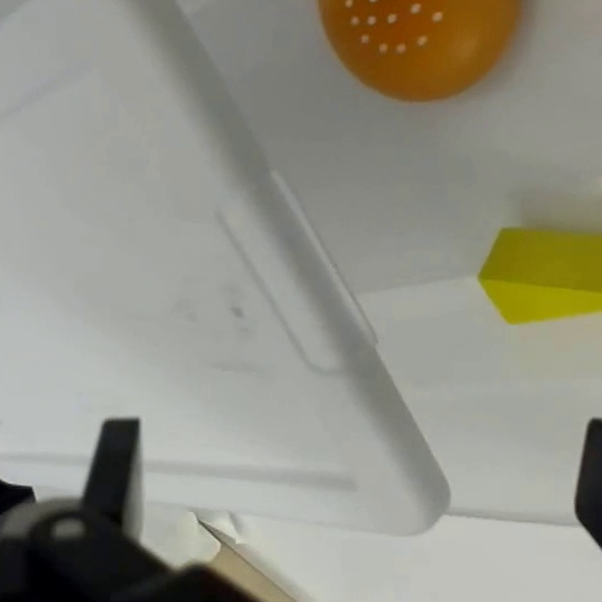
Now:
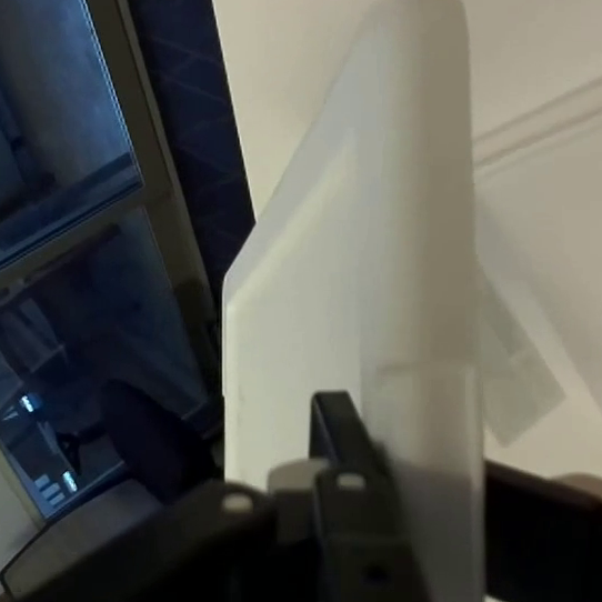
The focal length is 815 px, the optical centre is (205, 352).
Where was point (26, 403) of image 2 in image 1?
out of view
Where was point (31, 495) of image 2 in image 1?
out of view
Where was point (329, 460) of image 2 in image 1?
on the gripper
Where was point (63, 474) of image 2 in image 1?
out of view
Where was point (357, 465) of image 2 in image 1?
on the gripper
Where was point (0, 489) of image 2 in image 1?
out of view
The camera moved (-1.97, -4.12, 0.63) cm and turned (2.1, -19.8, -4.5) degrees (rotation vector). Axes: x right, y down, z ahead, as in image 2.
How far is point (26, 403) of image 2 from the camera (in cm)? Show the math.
Match in image 1: out of view, so can't triangulate
Depth by eye ≈ 305.8 cm
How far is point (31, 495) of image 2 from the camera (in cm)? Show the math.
Match in image 1: out of view, so can't triangulate
Depth by eye ≈ 239.2 cm
